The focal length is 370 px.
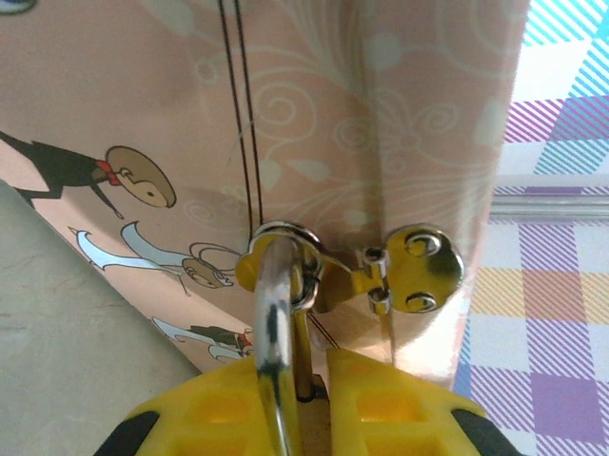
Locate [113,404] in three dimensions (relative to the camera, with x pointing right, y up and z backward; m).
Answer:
(-0.052, -0.049, -0.103)

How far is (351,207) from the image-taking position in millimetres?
65

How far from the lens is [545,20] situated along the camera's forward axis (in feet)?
1.267

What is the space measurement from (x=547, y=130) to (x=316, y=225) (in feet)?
1.914

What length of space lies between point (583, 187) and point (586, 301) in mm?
192

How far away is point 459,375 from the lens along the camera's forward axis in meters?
0.625

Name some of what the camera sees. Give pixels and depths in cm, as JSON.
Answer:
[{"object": "tiny silver-shackled padlock", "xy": [273, 314], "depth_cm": 6.0}]

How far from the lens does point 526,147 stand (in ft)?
1.822

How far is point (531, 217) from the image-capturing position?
27.31 inches

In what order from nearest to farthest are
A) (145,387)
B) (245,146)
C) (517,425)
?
(245,146)
(145,387)
(517,425)

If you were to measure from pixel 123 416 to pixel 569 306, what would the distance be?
2.407 feet

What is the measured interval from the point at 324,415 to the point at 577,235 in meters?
0.777

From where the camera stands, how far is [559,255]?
668mm

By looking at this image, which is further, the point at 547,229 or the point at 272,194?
the point at 547,229

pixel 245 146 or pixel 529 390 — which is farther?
pixel 529 390

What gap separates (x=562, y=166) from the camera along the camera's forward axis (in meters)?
0.579

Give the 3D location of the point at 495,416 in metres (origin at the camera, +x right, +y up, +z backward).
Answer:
(0.311, -0.298, -0.587)

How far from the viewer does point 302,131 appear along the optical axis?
5.6 centimetres
